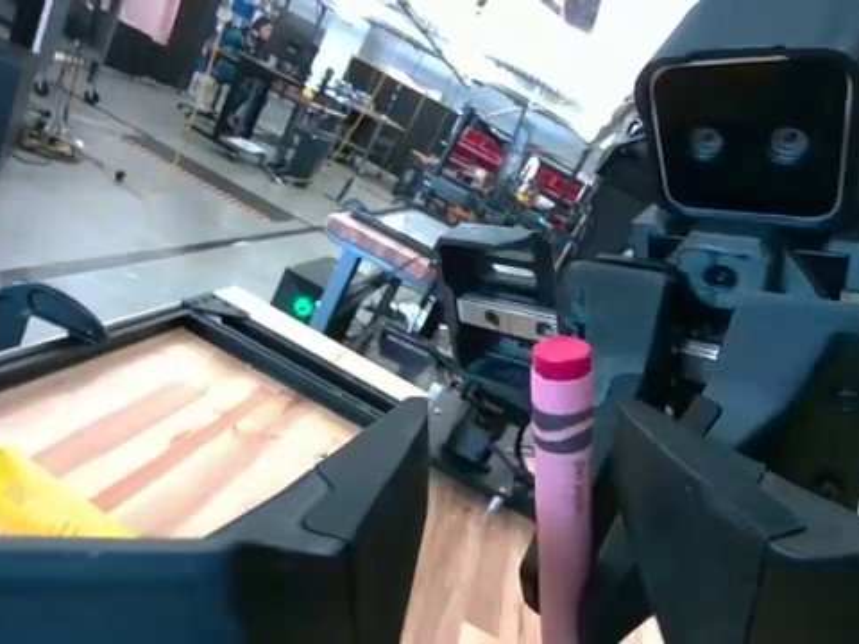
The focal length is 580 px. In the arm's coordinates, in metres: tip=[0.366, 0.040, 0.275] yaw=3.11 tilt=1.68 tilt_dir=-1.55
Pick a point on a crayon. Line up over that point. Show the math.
Crayon: at (562, 448)
Spot straight below the gripper: below the picture
Error right in the picture ≈ -0.001 m
Error up in the picture ≈ -0.024 m (as if seen from straight overhead; perspective puts the point's pixel above the landing spot)
Picture right, in the arm's axes = (cos(yaw), sin(yaw)) = (cos(3.11), sin(3.11)) = (-1.000, 0.032)
Picture up, in the arm's axes = (-sin(yaw), cos(yaw)) = (-0.032, -1.000)
Move = error right · picture right + error up · picture up = -0.001 · (-1.000, 0.032) + (-0.024) · (-0.032, -1.000) = (0.002, 0.024) m
Goal = tip + move = (0.366, 0.040) + (0.002, 0.024) = (0.368, 0.064) m
Distance to move = √(0.002² + 0.024²) = 0.024 m
Lined up before the move (within 0.02 m)? 0.024 ≥ 0.02, so no
